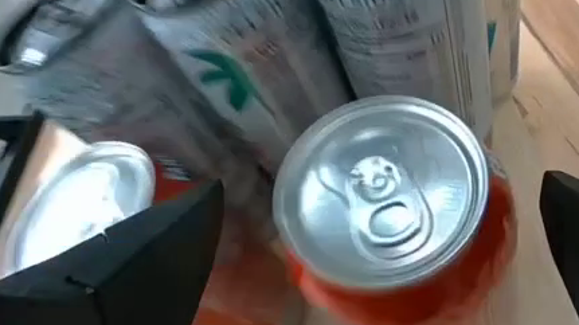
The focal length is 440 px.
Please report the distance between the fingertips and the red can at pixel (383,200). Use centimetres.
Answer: 0.4 centimetres
